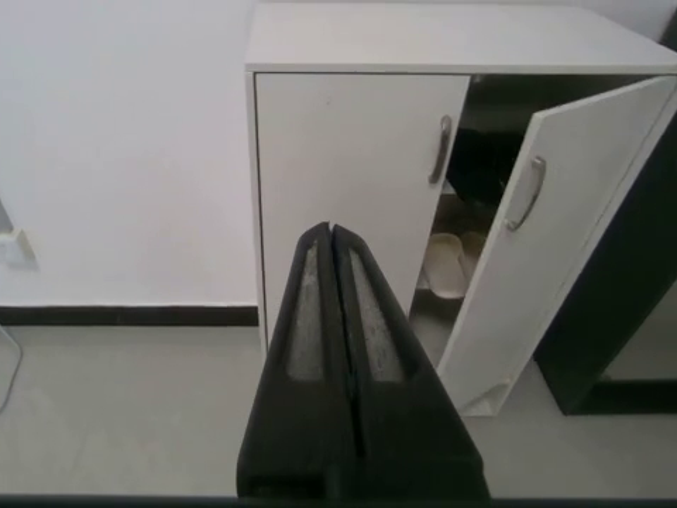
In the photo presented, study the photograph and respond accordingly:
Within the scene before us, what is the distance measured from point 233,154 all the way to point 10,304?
2.160ft

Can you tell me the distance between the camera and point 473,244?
0.835 metres

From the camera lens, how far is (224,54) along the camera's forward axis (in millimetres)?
682

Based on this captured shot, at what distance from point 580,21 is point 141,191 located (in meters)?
0.721

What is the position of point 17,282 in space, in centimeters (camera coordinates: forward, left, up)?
(94.0, 70.0, -6.3)

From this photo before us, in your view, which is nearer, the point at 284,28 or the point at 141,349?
the point at 284,28

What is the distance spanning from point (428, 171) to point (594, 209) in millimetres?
231

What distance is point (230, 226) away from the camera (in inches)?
35.25

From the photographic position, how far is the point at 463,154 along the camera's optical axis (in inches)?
27.60

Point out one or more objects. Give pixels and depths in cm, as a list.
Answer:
- cabinet (463, 34): 55.5 cm

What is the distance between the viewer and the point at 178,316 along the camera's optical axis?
1040mm

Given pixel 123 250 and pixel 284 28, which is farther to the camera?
pixel 123 250

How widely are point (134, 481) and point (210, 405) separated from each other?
0.195 m

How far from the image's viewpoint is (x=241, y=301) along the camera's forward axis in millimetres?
1040

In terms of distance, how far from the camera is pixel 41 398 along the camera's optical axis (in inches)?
35.34

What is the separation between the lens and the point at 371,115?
499 millimetres

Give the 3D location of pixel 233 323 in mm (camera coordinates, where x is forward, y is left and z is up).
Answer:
(1074, 251, -165)

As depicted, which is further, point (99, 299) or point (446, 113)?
point (99, 299)
